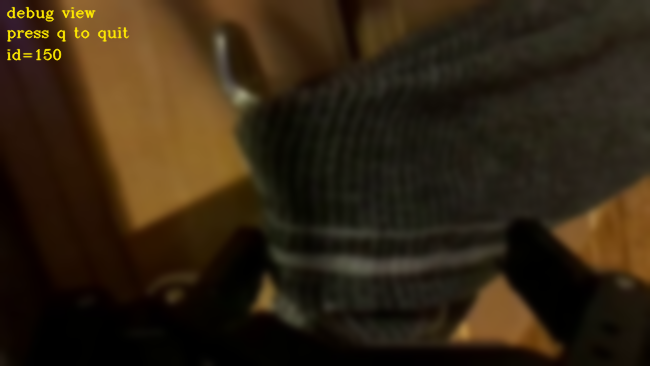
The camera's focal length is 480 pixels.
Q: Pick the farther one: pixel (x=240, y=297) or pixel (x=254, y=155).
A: pixel (x=254, y=155)
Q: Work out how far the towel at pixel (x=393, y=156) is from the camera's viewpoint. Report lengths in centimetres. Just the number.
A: 14.9
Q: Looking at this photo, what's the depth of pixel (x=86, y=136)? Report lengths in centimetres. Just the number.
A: 12.6
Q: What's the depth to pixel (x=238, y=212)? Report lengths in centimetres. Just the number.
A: 16.0
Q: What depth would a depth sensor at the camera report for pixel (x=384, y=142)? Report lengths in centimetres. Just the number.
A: 14.7
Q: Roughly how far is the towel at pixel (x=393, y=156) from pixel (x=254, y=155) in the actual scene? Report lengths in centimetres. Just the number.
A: 4.2
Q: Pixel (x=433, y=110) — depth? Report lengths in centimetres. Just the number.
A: 15.9
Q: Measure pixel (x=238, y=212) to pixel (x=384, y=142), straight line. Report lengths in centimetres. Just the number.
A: 5.3
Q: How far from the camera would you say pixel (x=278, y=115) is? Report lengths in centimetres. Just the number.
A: 13.9
